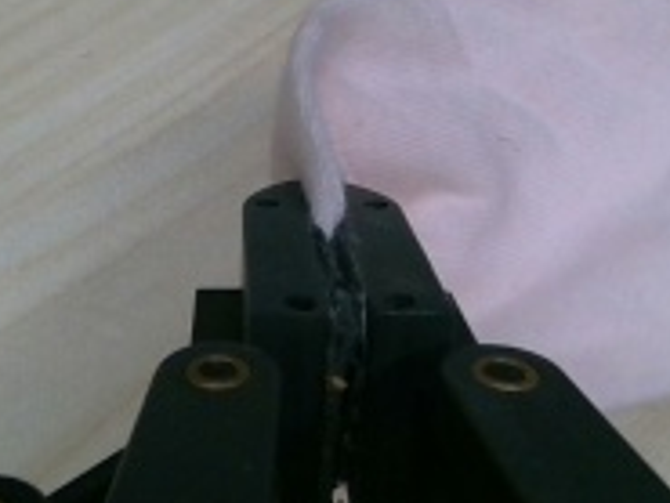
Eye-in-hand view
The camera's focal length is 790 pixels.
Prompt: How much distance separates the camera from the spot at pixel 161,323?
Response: 146 millimeters

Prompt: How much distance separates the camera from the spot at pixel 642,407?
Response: 156 millimeters

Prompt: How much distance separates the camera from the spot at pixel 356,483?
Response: 85 millimeters

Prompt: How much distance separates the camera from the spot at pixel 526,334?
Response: 148 millimeters

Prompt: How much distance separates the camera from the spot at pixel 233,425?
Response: 67 millimeters

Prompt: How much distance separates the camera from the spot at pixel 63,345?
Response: 141 millimeters

